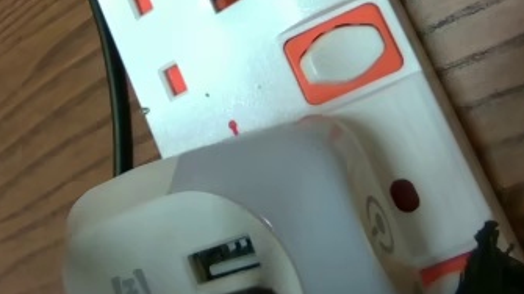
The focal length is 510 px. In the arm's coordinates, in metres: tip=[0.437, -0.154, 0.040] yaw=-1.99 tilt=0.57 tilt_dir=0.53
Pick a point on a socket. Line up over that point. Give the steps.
Socket: at (238, 11)
Spot straight below the gripper: (216, 271)
Offset right in the picture ≈ -0.008 m (measured parallel to the ground, though from here the point appears right of the landing spot)
Offset up in the picture ≈ 0.049 m
Picture right, in the arm's axes = (cos(yaw), sin(yaw)) = (cos(-1.99), sin(-1.99)) = (-0.407, -0.913)
Picture up, in the arm's axes = (-sin(yaw), cos(yaw)) = (0.913, -0.407)
Move = offset right × picture right + offset up × picture up = -0.008 × (-0.407, -0.913) + 0.049 × (0.913, -0.407) = (0.048, -0.013) m
New position = tip + move = (0.437, -0.154) + (0.048, -0.013) = (0.485, -0.167) m
Length of the move = √(0.048² + (-0.013)²) = 0.050 m
Lined up before the move (within 0.02 m)? 0.050 ≥ 0.02, so no
